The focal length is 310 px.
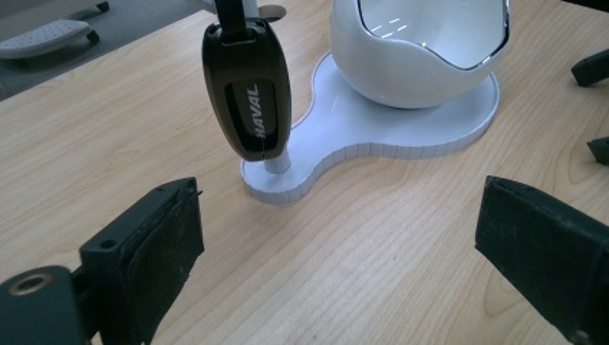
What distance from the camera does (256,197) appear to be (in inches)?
9.29

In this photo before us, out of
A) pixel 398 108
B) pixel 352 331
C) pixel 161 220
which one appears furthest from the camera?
pixel 398 108

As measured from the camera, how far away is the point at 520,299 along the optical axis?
0.598ft

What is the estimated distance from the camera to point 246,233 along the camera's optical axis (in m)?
0.222

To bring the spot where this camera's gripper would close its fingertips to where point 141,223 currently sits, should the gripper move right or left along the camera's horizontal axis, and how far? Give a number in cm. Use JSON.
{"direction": "left", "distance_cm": 4.5}

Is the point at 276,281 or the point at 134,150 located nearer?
the point at 276,281

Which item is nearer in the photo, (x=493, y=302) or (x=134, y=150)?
(x=493, y=302)

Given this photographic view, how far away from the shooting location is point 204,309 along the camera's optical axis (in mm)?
192

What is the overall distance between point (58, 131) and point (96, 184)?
0.097 m

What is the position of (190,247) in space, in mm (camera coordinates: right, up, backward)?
(-32, -21, -86)

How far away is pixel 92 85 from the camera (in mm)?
347

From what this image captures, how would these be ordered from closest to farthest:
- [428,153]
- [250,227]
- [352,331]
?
[352,331] → [250,227] → [428,153]

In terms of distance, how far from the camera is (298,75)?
12.90 inches

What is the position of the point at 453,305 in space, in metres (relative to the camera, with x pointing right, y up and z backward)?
(0.088, -0.078, -0.183)

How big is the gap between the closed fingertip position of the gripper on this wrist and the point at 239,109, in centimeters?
7.6

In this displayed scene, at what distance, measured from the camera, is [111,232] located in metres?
0.064

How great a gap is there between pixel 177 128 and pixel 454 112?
0.248m

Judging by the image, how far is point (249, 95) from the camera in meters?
0.156

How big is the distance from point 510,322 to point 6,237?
35.0 centimetres

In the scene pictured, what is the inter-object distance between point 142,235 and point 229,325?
0.143 metres

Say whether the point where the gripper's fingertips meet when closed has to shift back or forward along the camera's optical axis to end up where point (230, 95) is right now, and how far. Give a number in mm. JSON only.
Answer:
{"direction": "forward", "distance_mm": 40}

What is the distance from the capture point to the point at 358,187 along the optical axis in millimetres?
238

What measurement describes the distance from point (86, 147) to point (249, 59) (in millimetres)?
232

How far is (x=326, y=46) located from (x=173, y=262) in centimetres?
33.0

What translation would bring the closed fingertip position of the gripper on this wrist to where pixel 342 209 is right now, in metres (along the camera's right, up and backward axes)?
(0.018, -0.019, -0.114)

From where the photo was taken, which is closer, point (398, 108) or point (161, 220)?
point (161, 220)

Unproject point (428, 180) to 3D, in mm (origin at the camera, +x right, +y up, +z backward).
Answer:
(95, -6, -238)
